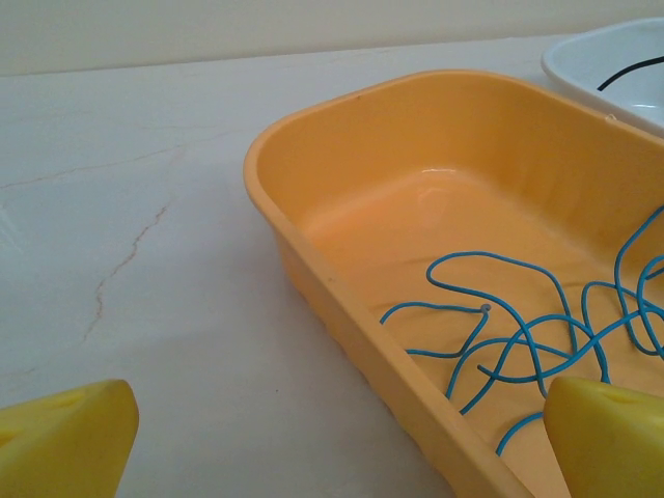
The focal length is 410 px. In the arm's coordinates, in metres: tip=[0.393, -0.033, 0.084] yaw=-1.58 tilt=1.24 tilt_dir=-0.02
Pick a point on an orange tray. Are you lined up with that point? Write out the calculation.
Orange tray: pixel (311, 249)
Going straight down, the gripper lands at: (340, 488)
Gap right in the picture ≈ -0.008 m
Gap up in the picture ≈ 0.052 m
Picture right, in the arm's axes = (cos(yaw), sin(yaw)) = (cos(-1.58), sin(-1.58)) = (-0.009, -1.000)
Picture up, in the arm's axes = (-sin(yaw), cos(yaw)) = (1.000, -0.009)
Move = gap right × picture right + gap up × picture up = -0.008 × (-0.009, -1.000) + 0.052 × (1.000, -0.009) = (0.052, 0.008) m
Goal = tip + move = (0.393, -0.033) + (0.052, 0.008) = (0.445, -0.025) m
Distance to move = √(0.052² + 0.008²) = 0.053 m
Lined up (within 0.02 m)? 0.053 ≥ 0.02, so no
